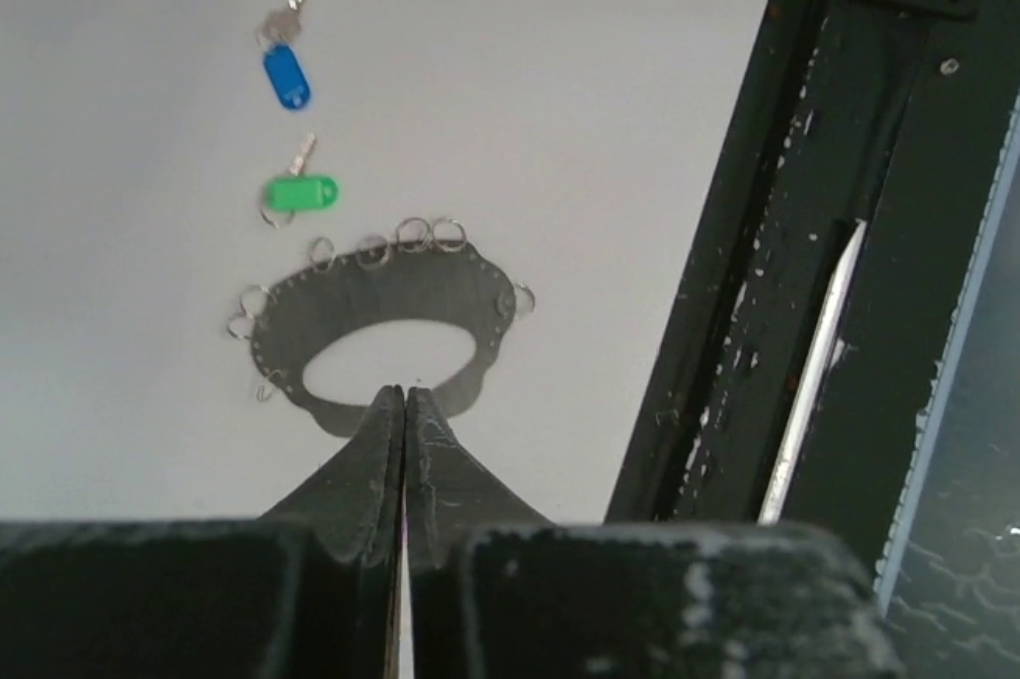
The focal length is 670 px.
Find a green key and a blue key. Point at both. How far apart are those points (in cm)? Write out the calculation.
Green key: at (305, 191), depth ≈ 43.9 cm
Blue key: at (283, 69), depth ≈ 45.1 cm
Difference in the image plane ≈ 8.7 cm
Depth difference = 45.1 − 43.9 = 1.2 cm
Straight-line distance = √(difference in the image plane² + depth difference²) = √(8.7² + 1.2²) = 8.8 cm
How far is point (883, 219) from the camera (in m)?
0.399
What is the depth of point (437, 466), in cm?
9.8
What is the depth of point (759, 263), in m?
0.408
